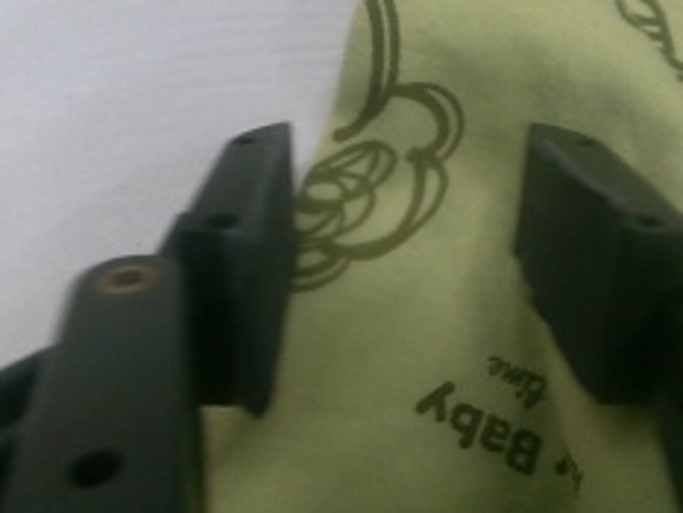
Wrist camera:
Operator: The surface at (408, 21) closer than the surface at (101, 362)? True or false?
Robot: False
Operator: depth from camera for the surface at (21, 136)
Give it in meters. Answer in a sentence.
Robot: It's about 0.116 m away.
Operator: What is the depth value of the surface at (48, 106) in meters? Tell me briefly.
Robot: Close to 0.117 m.
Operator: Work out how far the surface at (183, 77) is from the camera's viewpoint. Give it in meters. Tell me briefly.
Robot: Roughly 0.118 m from the viewpoint.
